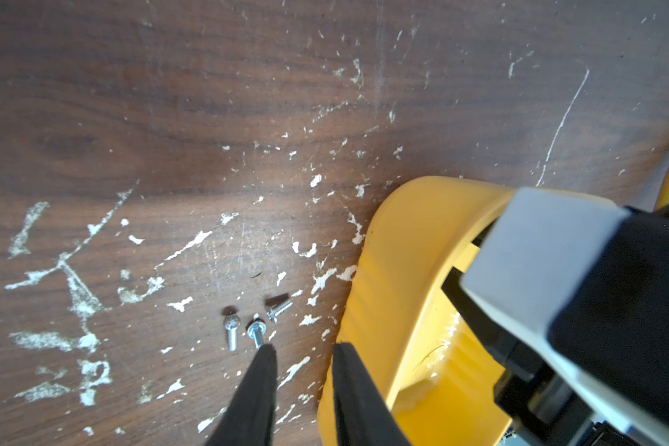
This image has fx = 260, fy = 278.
I need to line up with the longer screw located at (257, 327). How far sideways in m? Leave out the unit. Positive means right. -0.027
Work out how far the longer screw located at (257, 327) is from the camera's viewpoint. I need it in m. Leave out the unit. 0.165
